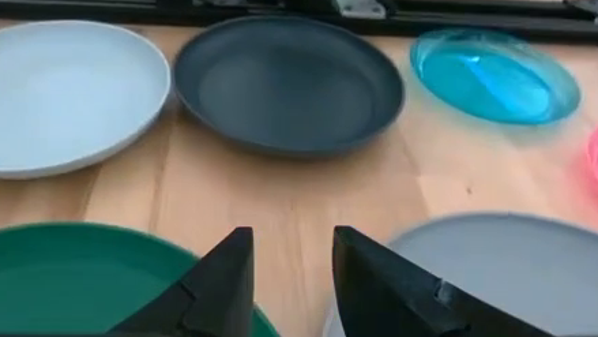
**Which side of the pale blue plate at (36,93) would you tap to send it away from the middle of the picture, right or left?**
Right

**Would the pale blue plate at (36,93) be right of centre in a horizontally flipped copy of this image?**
Yes

